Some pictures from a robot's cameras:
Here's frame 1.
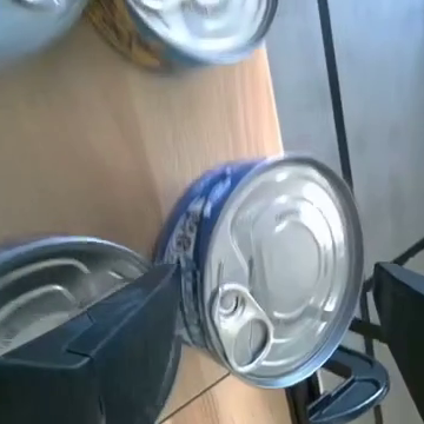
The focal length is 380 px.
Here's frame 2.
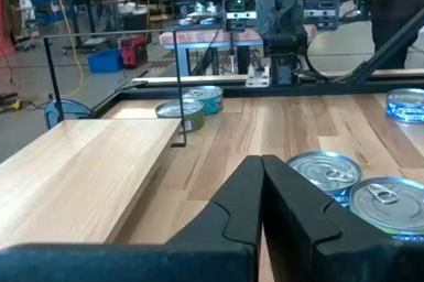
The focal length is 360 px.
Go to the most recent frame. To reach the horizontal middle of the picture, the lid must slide left.
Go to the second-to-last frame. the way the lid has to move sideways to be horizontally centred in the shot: right.
